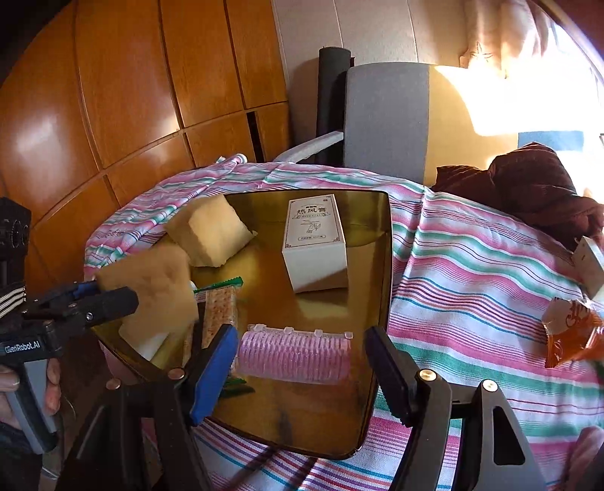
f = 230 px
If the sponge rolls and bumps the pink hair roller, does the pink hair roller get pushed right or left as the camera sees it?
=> right
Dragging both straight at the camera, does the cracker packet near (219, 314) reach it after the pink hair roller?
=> yes
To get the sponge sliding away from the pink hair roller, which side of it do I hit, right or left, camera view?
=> right
